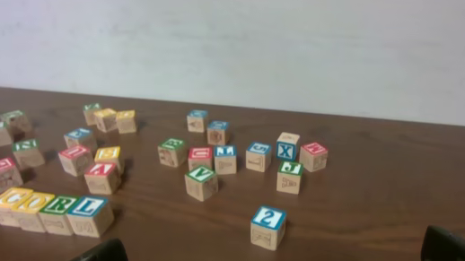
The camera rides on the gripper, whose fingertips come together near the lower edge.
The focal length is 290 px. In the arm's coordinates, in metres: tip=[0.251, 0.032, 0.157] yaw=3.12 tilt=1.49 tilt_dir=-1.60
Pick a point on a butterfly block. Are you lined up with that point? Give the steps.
Butterfly block: pixel (202, 185)
Where the gripper would land if lowered vertically: below the picture
Offset right in the picture ≈ -0.075 m
Offset up in the picture ≈ 0.226 m
Picture right, in the arm's axes = (cos(yaw), sin(yaw)) = (cos(3.12), sin(3.12)) = (-1.000, 0.022)
Picture up, in the arm's axes = (-sin(yaw), cos(yaw)) = (-0.022, -1.000)
Move = offset right × picture right + offset up × picture up = -0.075 × (-1.000, 0.022) + 0.226 × (-0.022, -1.000) = (0.070, -0.228) m
Target = tip + move = (0.251, 0.032) + (0.070, -0.228) = (0.321, -0.196) m
Length of the move = √(0.070² + (-0.228)²) = 0.239 m
Lined up (within 0.02 m)? 0.239 ≥ 0.02, so no
